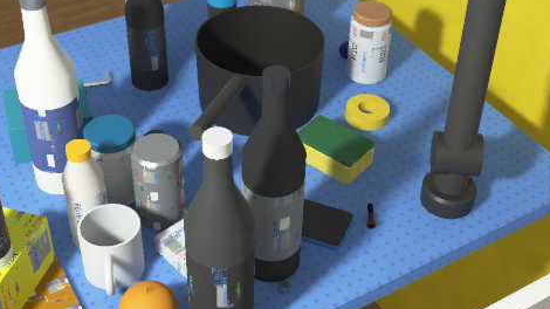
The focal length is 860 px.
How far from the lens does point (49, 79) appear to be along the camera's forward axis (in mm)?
1090

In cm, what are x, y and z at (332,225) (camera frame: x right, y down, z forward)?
(7.9, 9.6, 116.7)

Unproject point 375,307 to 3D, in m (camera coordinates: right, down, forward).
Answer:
(0.256, 0.390, 2.190)

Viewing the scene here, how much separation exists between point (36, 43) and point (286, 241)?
1.295 feet

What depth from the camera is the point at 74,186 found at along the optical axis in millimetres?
1064

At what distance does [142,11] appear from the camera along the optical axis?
51.32 inches

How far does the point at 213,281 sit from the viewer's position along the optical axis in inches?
36.70

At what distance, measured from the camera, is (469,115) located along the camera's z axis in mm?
1090

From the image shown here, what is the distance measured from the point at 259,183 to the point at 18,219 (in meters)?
0.30

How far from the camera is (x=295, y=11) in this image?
144.0cm

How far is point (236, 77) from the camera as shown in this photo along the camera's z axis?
123.5 centimetres

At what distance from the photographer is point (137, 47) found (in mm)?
1345

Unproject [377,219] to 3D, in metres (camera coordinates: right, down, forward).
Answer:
(0.143, 0.090, 1.189)

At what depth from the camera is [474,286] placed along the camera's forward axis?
5.847ft
